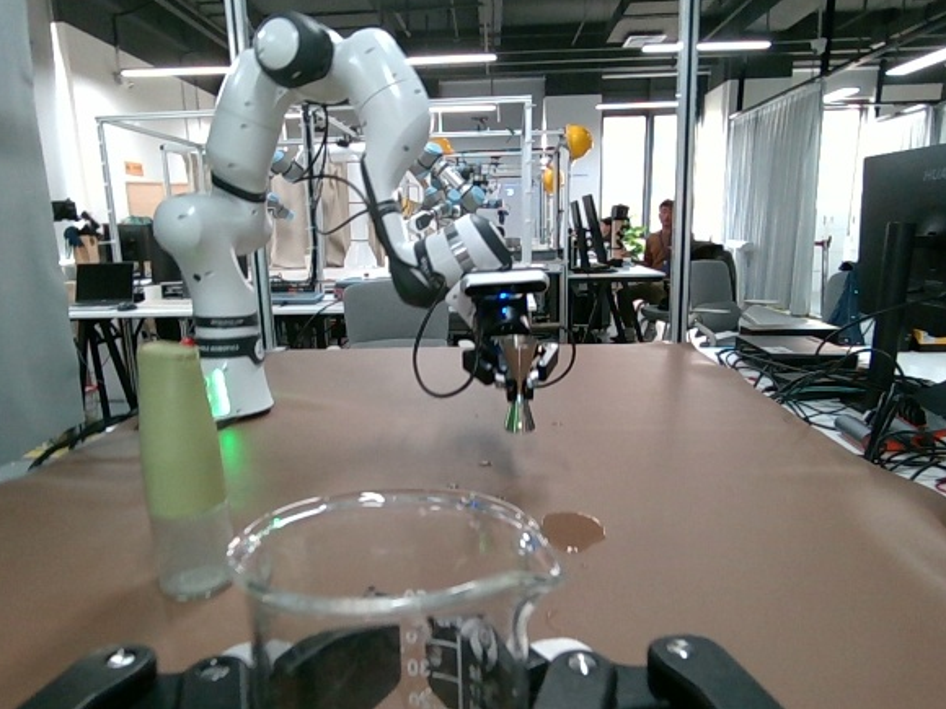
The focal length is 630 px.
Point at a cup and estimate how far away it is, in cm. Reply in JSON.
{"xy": [393, 598], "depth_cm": 11.0}
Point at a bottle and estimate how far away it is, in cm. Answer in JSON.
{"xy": [183, 476], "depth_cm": 55.8}
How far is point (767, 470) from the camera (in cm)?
84.5
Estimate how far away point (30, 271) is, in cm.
171.7
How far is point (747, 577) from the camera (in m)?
0.595
